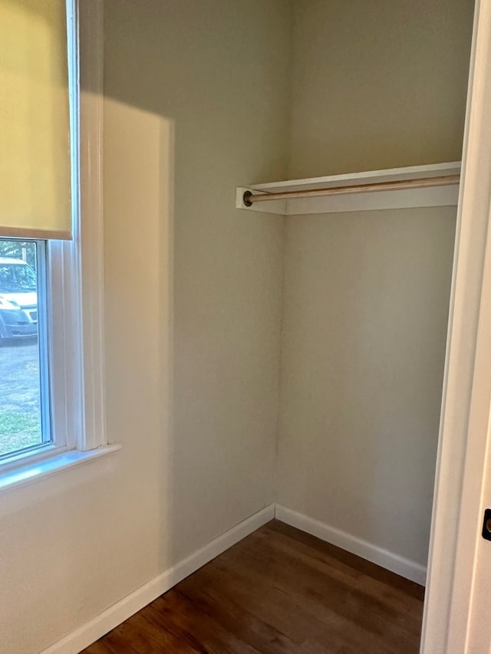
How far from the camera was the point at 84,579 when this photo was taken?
5.55 feet

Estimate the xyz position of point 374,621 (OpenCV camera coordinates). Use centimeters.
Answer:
(50, 113, 186)

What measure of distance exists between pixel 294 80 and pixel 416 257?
102cm

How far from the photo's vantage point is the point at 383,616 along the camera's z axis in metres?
1.89

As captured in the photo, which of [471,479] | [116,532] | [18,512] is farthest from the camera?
[116,532]

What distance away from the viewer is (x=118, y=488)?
5.80 ft

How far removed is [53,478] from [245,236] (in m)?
1.23

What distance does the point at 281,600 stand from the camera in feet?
6.45

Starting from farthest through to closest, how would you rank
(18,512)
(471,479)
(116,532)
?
(116,532) → (18,512) → (471,479)

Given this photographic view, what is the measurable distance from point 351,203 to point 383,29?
27.0 inches

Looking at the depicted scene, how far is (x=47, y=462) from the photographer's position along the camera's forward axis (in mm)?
1570

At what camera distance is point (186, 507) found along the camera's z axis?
2.06 meters

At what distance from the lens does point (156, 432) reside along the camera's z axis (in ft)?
6.18

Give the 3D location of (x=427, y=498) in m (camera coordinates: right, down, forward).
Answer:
(0.76, 0.72, 2.03)

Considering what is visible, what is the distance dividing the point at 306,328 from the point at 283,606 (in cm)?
118

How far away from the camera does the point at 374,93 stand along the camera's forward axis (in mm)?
2006

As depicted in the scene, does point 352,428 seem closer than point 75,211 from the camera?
No

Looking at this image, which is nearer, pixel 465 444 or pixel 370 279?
pixel 465 444

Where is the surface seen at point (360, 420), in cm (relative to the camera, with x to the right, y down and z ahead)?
(52, 42, 220)

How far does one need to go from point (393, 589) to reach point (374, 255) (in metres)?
1.41

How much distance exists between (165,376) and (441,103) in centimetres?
148

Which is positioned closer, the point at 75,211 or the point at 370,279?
the point at 75,211

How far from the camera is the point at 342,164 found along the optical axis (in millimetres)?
2141
